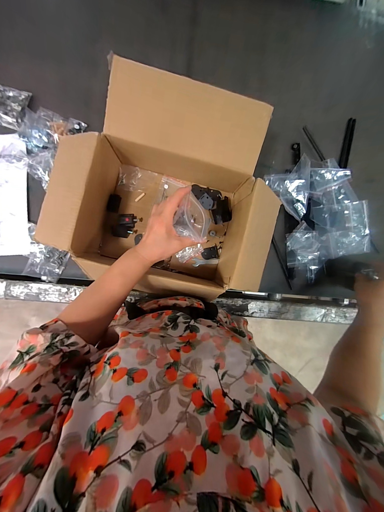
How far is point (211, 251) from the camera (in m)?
0.48
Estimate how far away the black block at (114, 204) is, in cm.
46.9
